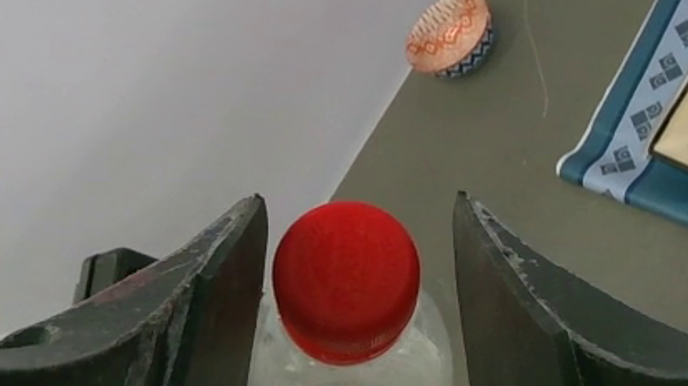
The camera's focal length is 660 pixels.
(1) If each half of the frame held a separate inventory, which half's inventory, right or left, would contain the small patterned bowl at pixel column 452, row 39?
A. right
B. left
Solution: A
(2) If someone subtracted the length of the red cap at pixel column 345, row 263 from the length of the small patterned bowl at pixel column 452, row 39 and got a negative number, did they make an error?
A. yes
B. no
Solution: A
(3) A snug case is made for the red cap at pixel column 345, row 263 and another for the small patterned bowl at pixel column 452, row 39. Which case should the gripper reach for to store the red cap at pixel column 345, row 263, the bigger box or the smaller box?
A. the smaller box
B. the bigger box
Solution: A
